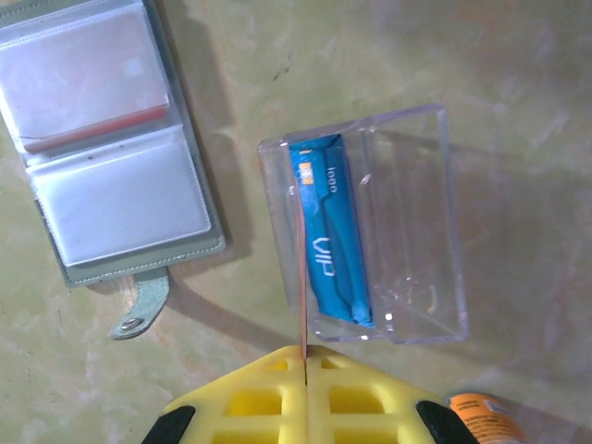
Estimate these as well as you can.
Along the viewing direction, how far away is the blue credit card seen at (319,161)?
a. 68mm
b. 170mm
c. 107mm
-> b. 170mm
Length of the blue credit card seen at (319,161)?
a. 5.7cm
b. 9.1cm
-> b. 9.1cm
